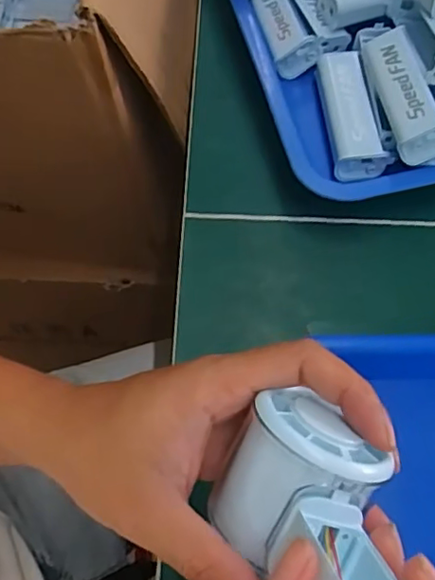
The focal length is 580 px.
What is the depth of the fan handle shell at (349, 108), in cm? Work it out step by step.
Endpoints: (341, 51), (365, 179)
Real size ≈ 9.6 cm
Size in the image = √((365 - 341)² + (179 - 51)²) = 130 px
Distance = focal length × real size / size in the image = 580 × 9.6 / 130 = 42.8 cm
